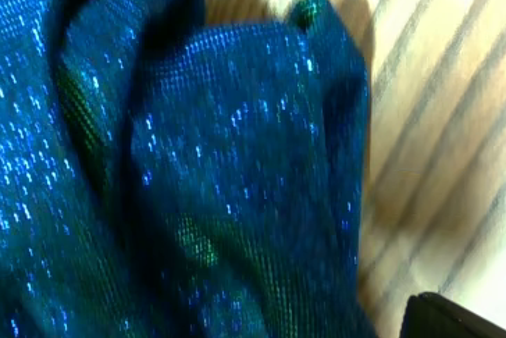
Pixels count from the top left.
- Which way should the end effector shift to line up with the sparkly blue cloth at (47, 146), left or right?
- left
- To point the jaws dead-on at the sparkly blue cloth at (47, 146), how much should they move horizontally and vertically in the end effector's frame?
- 3.1 centimeters to the left and 3.1 centimeters up
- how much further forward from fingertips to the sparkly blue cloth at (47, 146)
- around 1.6 centimeters
